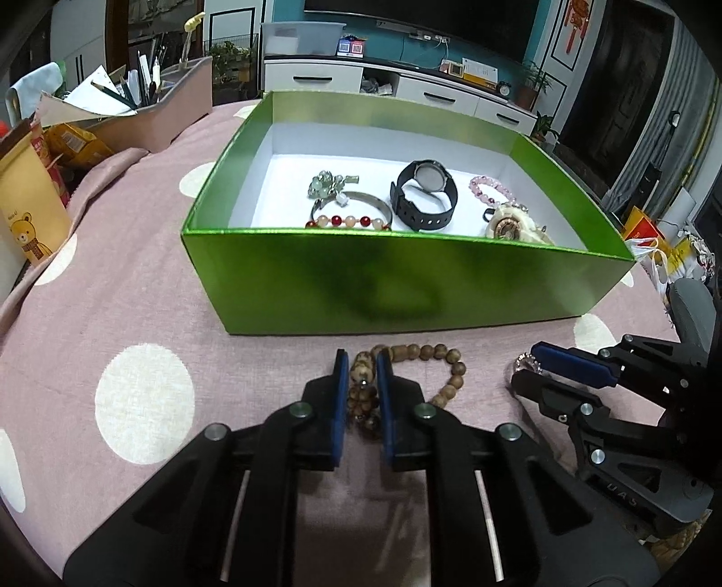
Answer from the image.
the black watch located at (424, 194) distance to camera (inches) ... 9.7
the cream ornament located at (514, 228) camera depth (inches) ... 7.3
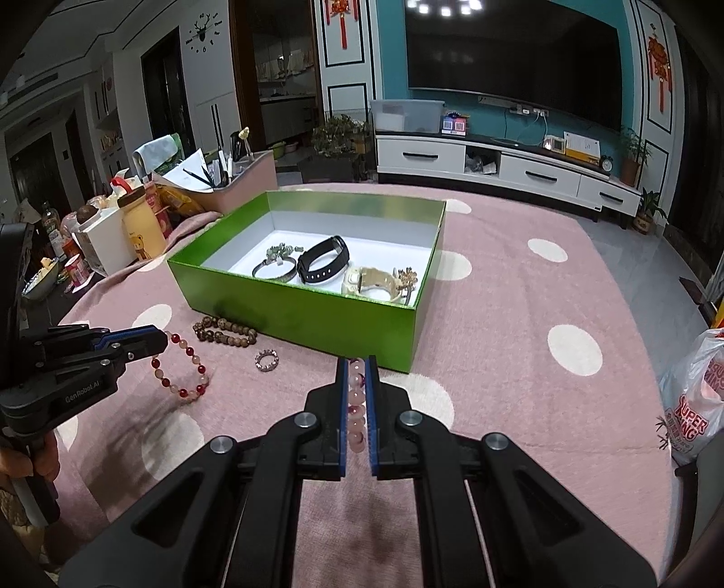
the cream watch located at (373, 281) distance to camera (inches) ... 12.0
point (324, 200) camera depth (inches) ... 15.0
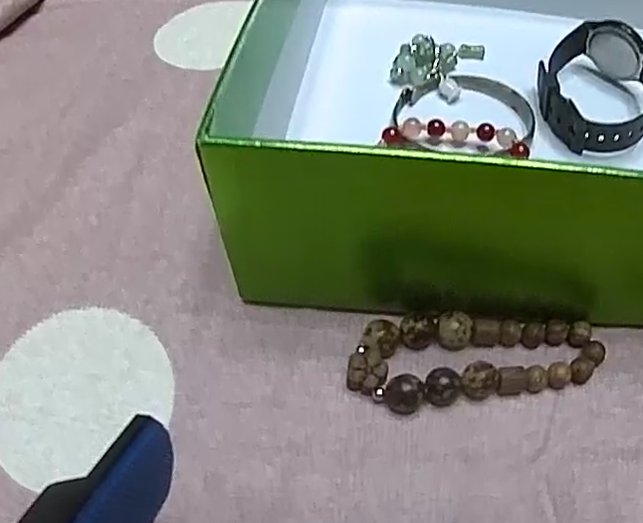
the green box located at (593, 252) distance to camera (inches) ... 6.4
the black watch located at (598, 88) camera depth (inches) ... 10.6
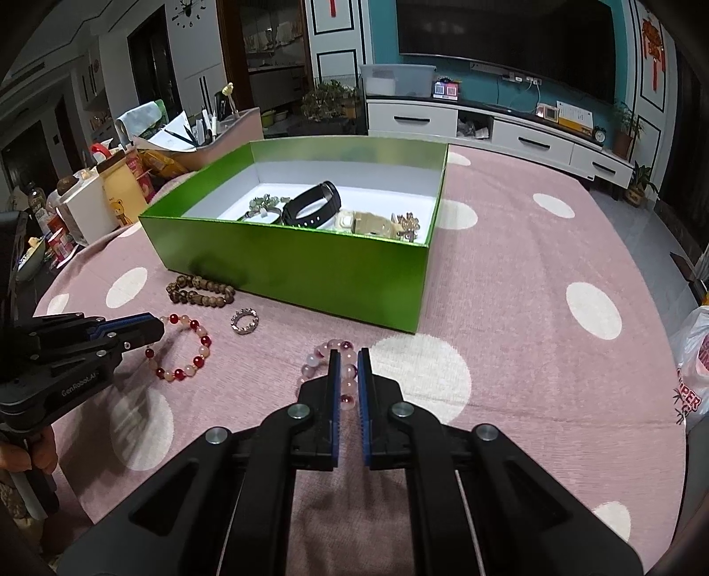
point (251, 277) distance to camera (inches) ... 8.0
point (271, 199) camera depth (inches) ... 12.8
